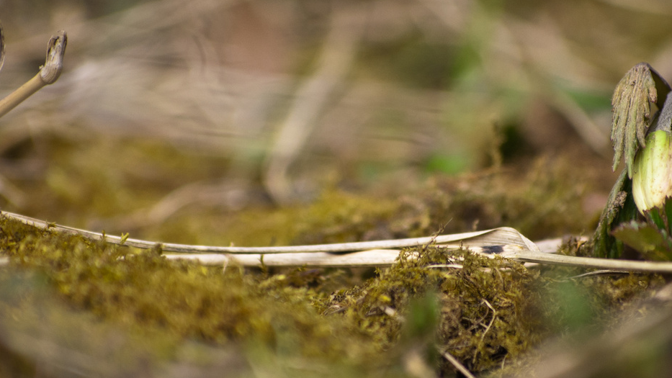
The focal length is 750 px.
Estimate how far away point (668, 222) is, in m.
0.188
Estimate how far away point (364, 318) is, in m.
0.189
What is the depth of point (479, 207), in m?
0.239
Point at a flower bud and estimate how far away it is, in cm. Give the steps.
Location: (655, 169)
Edges: (643, 211), (666, 131)
Apparent span = √((666 - 643)² + (211 - 131)²) = 83 px
Physical span ≈ 2.0 cm
Distance = focal length × physical span / apparent span = 750 × 2.0 / 83 = 18.1 cm
